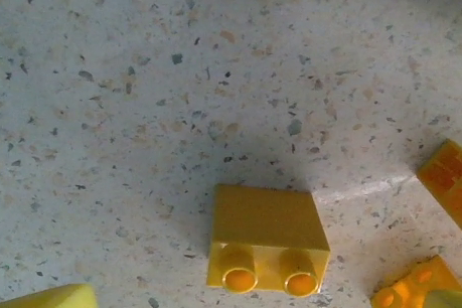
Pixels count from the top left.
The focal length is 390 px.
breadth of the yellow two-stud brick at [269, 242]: 0.032 m
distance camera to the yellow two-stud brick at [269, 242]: 0.105 m
